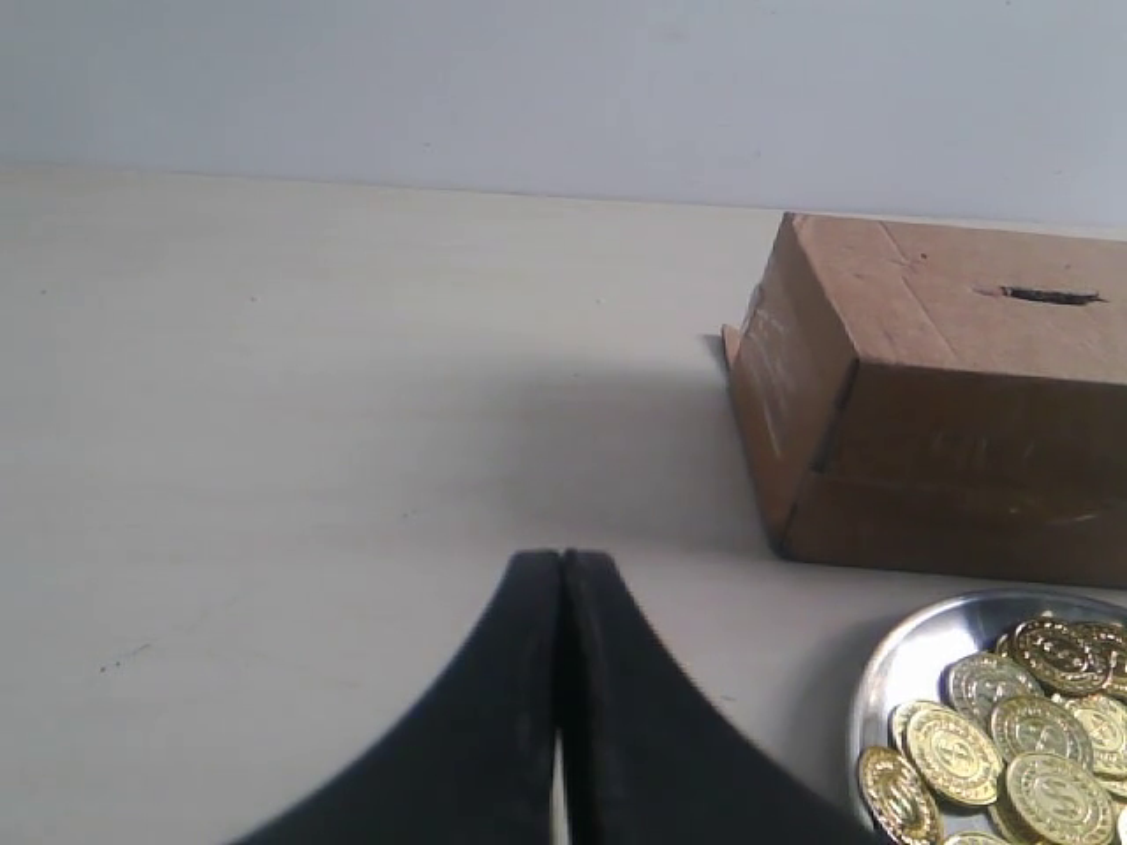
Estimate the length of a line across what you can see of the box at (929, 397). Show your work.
Actual size ≈ 16.4 cm
Edges: (916, 570), (942, 226)
Apparent size = √((942 − 916)² + (570 − 226)²) = 345 px
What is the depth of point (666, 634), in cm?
33.5
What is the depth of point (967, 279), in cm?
37.8
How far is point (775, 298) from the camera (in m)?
0.413
